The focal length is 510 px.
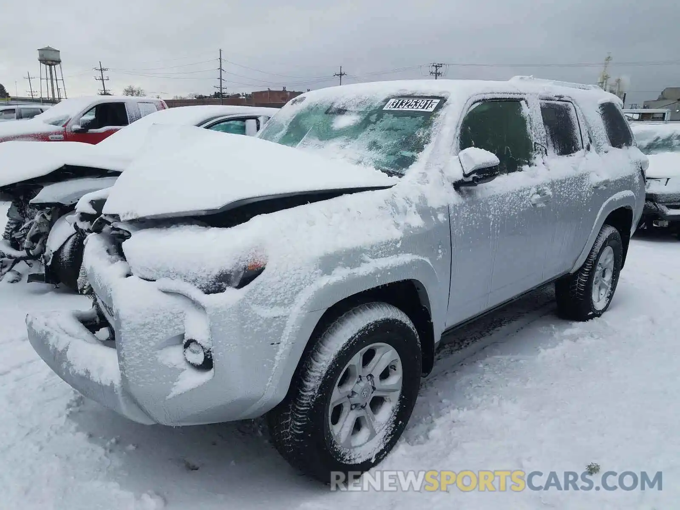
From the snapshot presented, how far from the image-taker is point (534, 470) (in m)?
2.55

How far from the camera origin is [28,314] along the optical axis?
2.60 metres

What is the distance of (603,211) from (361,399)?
2.88 meters

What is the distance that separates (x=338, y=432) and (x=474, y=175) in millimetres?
1500

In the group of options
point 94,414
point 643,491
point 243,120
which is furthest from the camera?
point 243,120

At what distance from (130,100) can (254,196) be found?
9.09 meters

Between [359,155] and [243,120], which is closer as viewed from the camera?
[359,155]

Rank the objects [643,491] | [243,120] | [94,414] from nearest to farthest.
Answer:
1. [643,491]
2. [94,414]
3. [243,120]

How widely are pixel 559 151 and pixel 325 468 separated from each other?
2.85 m

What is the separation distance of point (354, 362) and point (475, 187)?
129 centimetres

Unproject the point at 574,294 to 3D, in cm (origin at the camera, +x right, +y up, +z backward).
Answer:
(199, -33, -434)

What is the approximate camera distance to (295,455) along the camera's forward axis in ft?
7.28

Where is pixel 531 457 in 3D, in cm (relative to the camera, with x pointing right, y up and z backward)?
(99, -104, -265)

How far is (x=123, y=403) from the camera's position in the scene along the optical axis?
201cm

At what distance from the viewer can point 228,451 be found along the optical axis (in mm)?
2701

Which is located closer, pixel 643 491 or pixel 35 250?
pixel 643 491

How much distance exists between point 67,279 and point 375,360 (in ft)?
11.0

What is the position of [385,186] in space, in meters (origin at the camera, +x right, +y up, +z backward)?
(0.23, 0.34, -2.56)

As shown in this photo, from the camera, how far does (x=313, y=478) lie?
2.34 m

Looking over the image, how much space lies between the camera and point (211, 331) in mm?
1884

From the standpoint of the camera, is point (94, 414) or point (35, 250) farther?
point (35, 250)

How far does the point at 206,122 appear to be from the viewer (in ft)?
21.7

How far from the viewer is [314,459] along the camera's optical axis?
2244 millimetres
